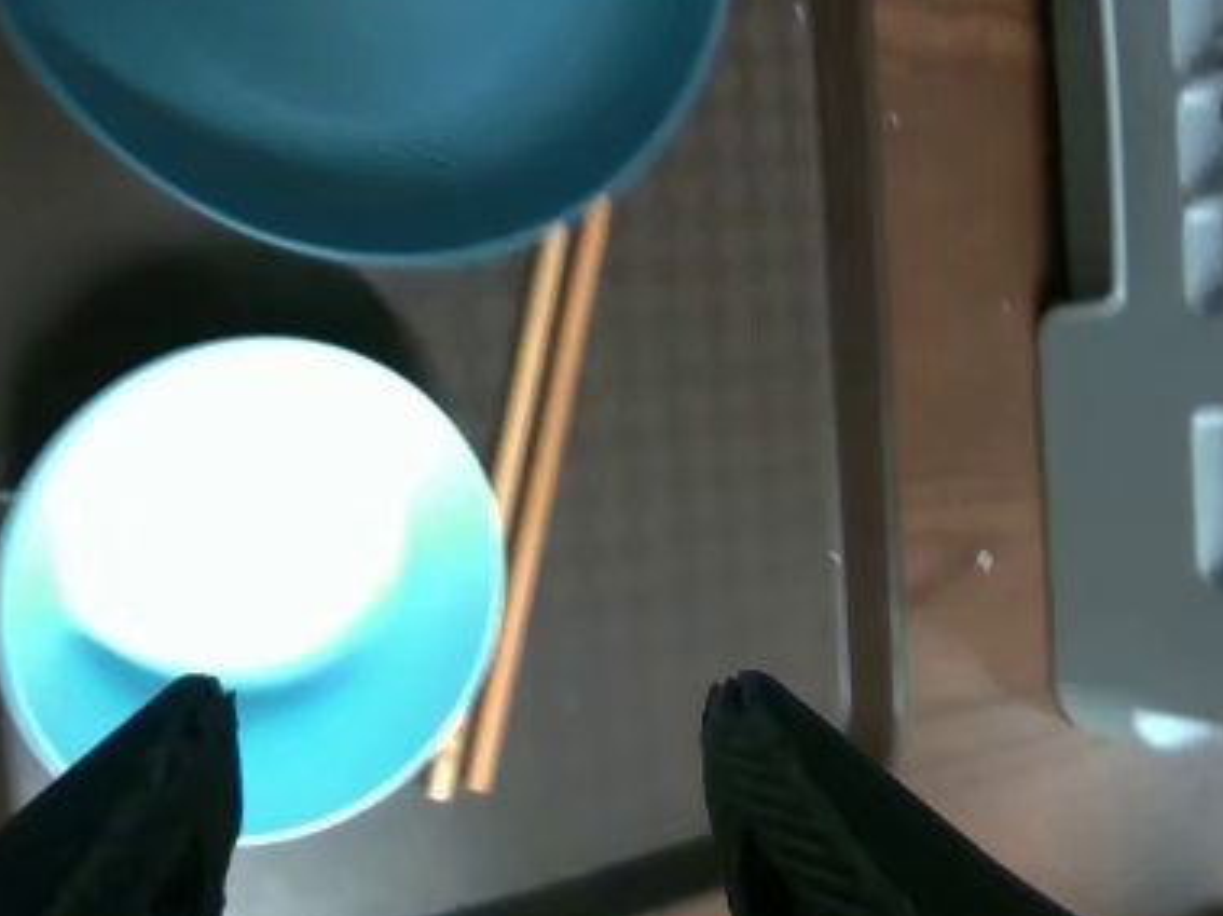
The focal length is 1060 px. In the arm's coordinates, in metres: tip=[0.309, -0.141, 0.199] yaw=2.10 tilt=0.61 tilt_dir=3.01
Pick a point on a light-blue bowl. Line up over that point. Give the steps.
Light-blue bowl: pixel (351, 713)
Going straight down, the gripper lands at: (162, 489)
Error right in the image ≈ 0.048 m
Error up in the image ≈ -0.061 m
Image right, in the arm's axes = (cos(yaw), sin(yaw)) = (cos(2.10), sin(2.10)) = (-0.505, 0.863)
Image up, in the arm's axes = (-sin(yaw), cos(yaw)) = (-0.863, -0.505)
Move = error right × image right + error up × image up = 0.048 × (-0.505, 0.863) + (-0.061) × (-0.863, -0.505) = (0.028, 0.072) m
Target = tip + move = (0.309, -0.141) + (0.028, 0.072) = (0.337, -0.069) m
Length of the move = √(0.028² + 0.072²) = 0.077 m
Already lined up (within 0.02 m)? 0.077 ≥ 0.02, so no
